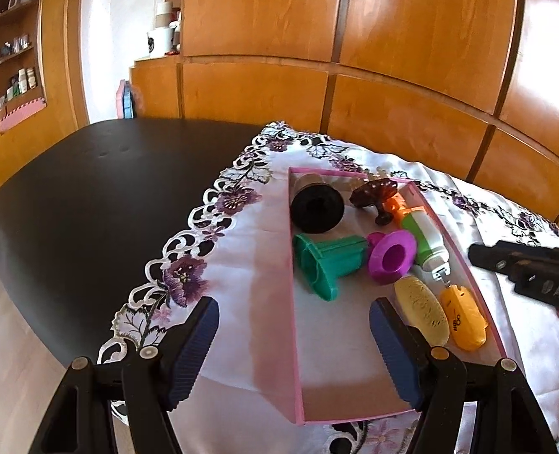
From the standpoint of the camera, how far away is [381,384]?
0.163 m

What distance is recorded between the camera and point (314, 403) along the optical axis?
154mm

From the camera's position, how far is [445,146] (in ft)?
1.585

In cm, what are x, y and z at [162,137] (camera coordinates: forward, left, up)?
(51.3, 26.3, 20.1)

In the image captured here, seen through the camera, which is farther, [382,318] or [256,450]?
[256,450]

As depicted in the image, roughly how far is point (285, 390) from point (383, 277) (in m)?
0.140

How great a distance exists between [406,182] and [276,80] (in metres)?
0.370

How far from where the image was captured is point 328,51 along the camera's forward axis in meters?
0.443

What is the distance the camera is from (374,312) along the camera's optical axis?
0.105m

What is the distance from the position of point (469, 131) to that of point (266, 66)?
1.591ft

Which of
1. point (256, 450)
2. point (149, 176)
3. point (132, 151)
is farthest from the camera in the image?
point (132, 151)

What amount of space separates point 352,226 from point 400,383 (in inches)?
9.70

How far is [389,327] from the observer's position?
0.288 ft

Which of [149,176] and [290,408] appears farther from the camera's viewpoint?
[149,176]

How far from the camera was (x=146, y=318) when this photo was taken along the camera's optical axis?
0.646ft

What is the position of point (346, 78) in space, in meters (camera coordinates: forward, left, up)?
(0.469, -0.138, 0.317)

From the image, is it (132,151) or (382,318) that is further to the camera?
(132,151)

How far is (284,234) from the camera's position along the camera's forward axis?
29.0cm

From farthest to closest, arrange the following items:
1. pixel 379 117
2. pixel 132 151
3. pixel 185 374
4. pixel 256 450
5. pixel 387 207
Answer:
pixel 379 117
pixel 132 151
pixel 387 207
pixel 256 450
pixel 185 374

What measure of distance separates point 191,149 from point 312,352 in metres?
0.418

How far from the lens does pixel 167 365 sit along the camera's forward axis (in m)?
0.067

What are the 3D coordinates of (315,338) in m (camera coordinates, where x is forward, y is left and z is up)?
(0.195, -0.028, -0.091)

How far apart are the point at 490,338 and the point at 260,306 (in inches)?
8.69
